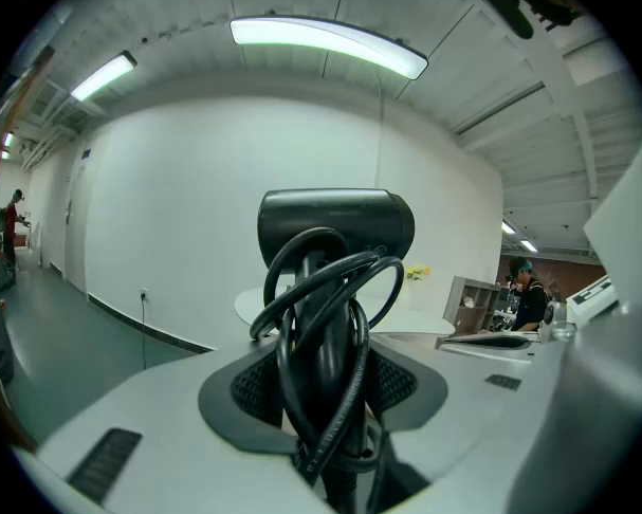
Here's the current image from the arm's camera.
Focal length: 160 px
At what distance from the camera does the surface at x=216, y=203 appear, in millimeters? about 980 millimetres
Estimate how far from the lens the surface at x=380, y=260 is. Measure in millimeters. about 101 millimetres
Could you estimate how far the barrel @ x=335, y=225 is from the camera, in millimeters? about 115 millimetres
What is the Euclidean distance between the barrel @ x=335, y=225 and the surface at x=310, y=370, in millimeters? about 97 millimetres
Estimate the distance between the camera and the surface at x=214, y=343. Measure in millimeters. about 1042 millimetres
